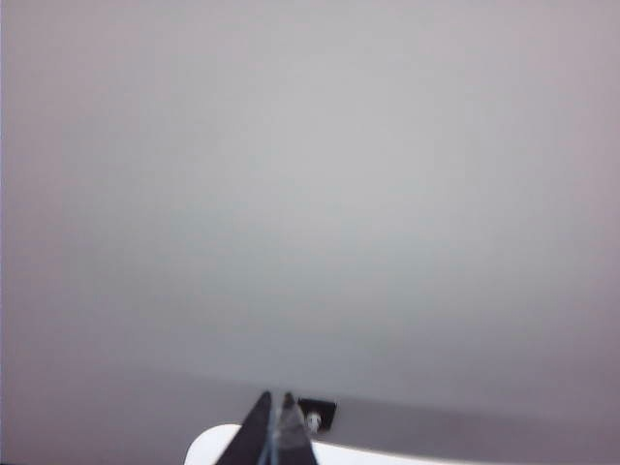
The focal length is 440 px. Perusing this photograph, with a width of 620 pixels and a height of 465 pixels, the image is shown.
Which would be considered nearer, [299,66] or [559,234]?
[299,66]

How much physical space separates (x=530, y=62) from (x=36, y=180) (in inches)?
31.81

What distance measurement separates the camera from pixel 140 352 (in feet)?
2.983

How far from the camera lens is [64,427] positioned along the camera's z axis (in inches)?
39.96

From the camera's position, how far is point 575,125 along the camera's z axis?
697mm

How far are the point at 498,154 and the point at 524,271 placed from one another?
0.782 ft

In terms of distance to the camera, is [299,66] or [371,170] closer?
[299,66]

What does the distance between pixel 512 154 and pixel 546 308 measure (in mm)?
328

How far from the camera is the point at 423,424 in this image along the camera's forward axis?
3.252 ft

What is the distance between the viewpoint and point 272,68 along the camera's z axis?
2.161 ft

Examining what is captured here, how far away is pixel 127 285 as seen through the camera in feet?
2.736

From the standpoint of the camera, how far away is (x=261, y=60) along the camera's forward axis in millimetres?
654

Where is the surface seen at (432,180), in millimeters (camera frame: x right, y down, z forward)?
(192, -89, 738)

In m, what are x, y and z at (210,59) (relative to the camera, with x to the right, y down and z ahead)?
(-0.159, -0.257, 0.652)

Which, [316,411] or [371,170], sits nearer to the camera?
[371,170]

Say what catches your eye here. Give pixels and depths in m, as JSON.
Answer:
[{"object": "small dark fitting", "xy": [314, 411], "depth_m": 0.972}]

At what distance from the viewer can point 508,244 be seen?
0.790m

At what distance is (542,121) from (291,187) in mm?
414
